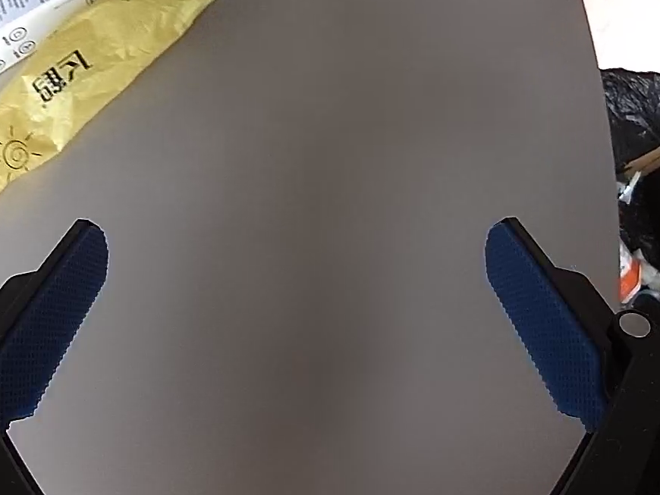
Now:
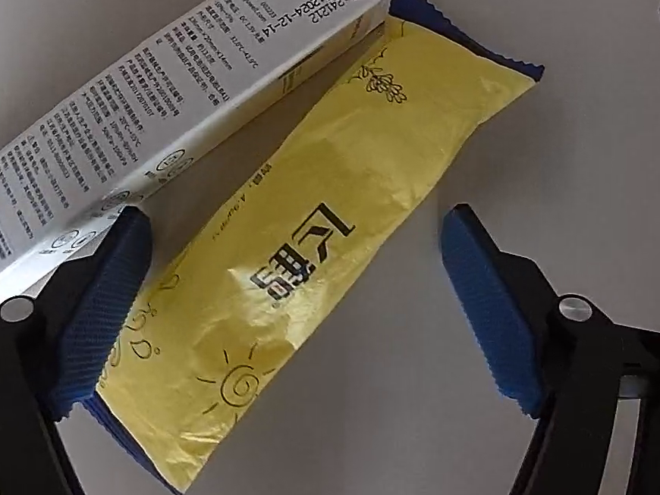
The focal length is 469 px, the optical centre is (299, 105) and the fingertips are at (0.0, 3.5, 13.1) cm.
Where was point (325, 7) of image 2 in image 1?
out of view
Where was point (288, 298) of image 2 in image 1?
[51, 102]
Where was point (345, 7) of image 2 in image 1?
out of view
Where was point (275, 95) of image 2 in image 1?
[82, 7]
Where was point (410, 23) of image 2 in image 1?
out of view
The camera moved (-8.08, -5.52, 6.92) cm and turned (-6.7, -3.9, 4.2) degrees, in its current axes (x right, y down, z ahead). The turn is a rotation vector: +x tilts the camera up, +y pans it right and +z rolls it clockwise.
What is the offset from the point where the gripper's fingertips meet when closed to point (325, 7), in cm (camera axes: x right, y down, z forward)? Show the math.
Same point in image 1: out of view, so can't triangulate
Estimated depth ≈ 11.1 cm
Right of the camera = (x - centre x) × depth / focal length = (325 - 299) × 11.1 / 469 = 0.6 cm
Down from the camera = (y - centre y) × depth / focal length = (7 - 105) × 11.1 / 469 = -2.3 cm
From the fingertips = (right, down, depth) - fingertips = (0.6, -2.3, 11.1) - (0.0, 3.5, 13.1) = (0.6, -5.8, -2.0) cm
Is that point where the fingertips would close? no
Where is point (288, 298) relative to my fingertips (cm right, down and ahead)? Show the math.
Same point in image 1: (51, 102)
Lens distortion: large, but it has little effect on this depth
Corrected for the turn = (51, 102) rotated by (6.7, 3.9, -4.2) degrees = (88, 65)
Disparity in y = 65 - 298 = -233 px
Pixels from centre = 65 - 105 = -40 px
Depth = (focal length × move down - pixels from centre × move ahead) / disparity = (469 × (-5.52) - (-40) × 6.92) / (-233) = (-2588.88 - (-276.8)) / (-233) = -2312.08 / (-233) = 9.9 cm
Right of the camera ≈ -0.2 cm
Down from the camera ≈ 4.3 cm
From the fingertips = (right, down, depth) - fingertips = (-0.2, 4.3, 9.9) - (0.0, 3.5, 13.1) = (-0.2, 0.8, -3.2) cm
Is that point where the fingertips would close? maybe
